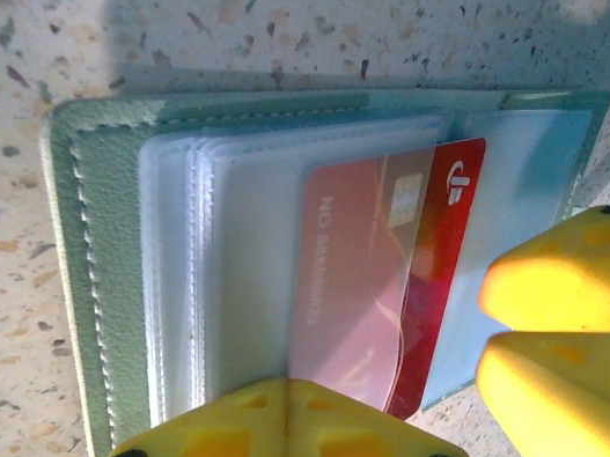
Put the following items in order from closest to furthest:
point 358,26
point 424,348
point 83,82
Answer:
point 83,82, point 358,26, point 424,348

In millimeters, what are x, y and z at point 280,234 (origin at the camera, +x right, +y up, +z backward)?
(-4, -1, -79)

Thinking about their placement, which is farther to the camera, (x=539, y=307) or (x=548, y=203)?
(x=548, y=203)

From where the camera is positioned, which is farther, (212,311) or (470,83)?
(470,83)

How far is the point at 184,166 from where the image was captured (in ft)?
0.219

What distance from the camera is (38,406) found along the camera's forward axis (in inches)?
2.86

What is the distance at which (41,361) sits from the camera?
0.230ft

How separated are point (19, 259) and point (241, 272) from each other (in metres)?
0.034

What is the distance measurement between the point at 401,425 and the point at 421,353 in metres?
0.063

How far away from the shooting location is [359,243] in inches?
3.67

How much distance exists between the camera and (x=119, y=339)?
0.241 feet

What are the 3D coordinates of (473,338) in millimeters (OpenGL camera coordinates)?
(56, -37, -152)

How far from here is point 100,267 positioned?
0.067 metres

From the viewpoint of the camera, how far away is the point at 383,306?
0.351ft

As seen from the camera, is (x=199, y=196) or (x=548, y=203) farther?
(x=548, y=203)

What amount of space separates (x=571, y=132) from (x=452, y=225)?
5.7 cm

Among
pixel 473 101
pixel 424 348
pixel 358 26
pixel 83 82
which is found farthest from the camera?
pixel 424 348

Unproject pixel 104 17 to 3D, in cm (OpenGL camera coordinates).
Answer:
(-2.6, 2.8, -5.8)

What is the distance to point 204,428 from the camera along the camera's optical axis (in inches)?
2.70

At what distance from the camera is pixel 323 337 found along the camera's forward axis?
3.80 inches

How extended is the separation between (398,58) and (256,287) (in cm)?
5.4
